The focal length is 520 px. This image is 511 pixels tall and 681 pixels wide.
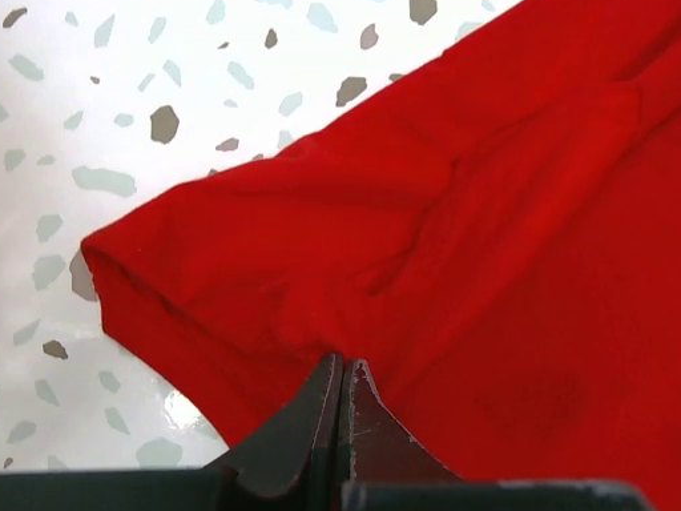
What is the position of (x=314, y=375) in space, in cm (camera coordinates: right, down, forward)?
(-0.6, 2.9, 12.5)

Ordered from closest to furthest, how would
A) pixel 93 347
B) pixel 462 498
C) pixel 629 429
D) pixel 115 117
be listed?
pixel 462 498 < pixel 629 429 < pixel 93 347 < pixel 115 117

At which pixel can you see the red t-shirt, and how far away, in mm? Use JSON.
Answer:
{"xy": [538, 225], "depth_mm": 222}

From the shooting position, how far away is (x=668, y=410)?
0.22m

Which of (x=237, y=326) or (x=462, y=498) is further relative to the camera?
(x=237, y=326)

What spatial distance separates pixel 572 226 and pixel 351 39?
0.461 ft

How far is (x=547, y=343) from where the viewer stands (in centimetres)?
22.5

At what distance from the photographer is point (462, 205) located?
23.0 cm

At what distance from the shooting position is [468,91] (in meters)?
0.24

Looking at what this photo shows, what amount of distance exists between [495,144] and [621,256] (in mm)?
78

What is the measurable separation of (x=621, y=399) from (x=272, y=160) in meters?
0.19

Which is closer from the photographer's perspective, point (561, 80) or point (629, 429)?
point (629, 429)

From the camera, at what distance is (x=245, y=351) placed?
0.23m

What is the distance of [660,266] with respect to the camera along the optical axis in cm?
22.9

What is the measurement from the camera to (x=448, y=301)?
0.22 m

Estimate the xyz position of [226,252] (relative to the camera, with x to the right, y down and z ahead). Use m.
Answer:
(-0.048, -0.001, 0.226)

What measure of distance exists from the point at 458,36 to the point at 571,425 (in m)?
0.19

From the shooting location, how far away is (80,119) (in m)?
0.26
